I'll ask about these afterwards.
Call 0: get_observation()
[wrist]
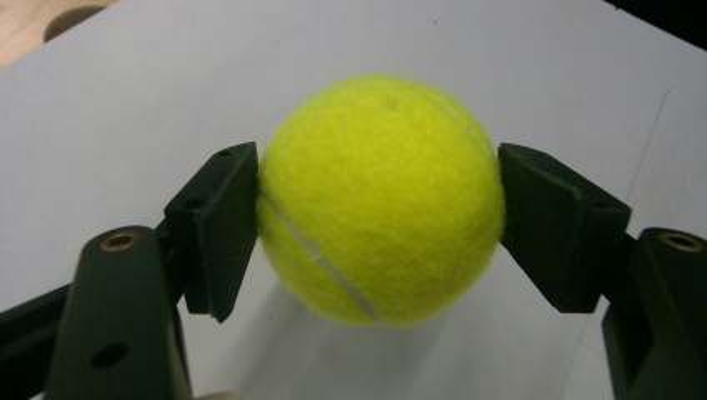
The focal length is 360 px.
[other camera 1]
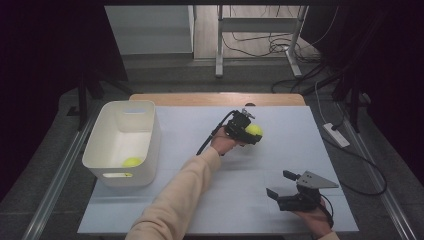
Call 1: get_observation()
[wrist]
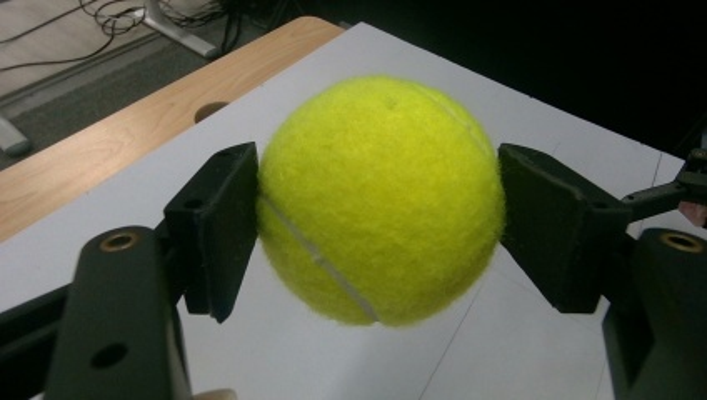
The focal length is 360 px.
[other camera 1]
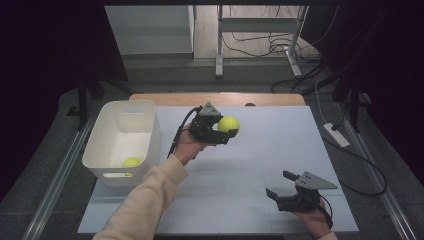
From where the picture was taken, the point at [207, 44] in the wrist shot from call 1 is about 162 cm away.
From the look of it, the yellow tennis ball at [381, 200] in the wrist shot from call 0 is 7 cm from the camera.
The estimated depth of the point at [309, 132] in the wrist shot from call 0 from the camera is 7 cm.
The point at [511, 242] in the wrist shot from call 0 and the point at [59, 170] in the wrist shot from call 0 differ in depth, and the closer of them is the point at [511, 242] in the wrist shot from call 0.
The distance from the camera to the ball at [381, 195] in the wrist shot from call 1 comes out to 7 cm.
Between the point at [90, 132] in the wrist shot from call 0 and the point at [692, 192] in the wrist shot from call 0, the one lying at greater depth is the point at [692, 192] in the wrist shot from call 0.
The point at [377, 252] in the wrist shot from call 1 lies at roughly 7 cm from the camera.
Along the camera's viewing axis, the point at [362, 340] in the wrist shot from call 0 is 15 cm out.
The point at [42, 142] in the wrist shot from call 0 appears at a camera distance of 17 cm.
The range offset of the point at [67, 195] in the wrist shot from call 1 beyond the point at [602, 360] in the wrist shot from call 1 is 7 cm.
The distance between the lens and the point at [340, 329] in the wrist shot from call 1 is 25 cm.
